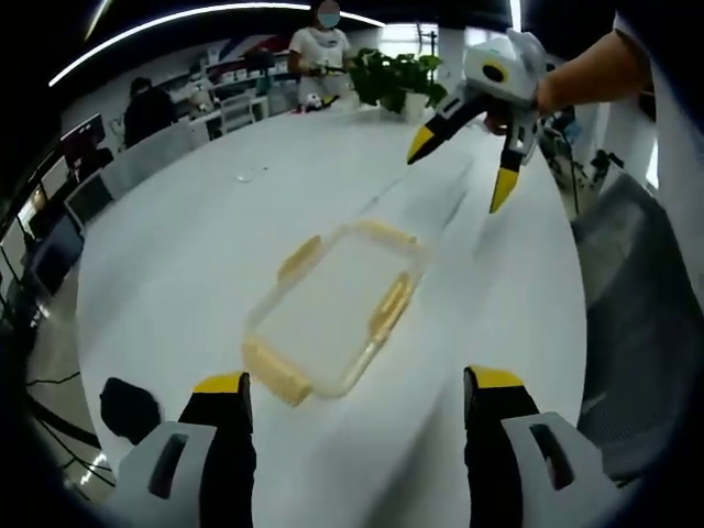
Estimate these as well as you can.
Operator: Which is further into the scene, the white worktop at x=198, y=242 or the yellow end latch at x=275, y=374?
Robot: The white worktop
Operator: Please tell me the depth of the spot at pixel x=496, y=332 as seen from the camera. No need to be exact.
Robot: 180 millimeters
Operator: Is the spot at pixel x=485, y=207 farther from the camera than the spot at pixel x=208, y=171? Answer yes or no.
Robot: No
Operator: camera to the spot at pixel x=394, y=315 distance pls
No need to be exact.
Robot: 179 millimeters
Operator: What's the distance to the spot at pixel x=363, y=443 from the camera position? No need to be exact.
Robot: 126 millimeters
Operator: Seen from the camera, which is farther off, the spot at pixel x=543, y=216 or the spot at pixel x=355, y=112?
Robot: The spot at pixel x=355, y=112
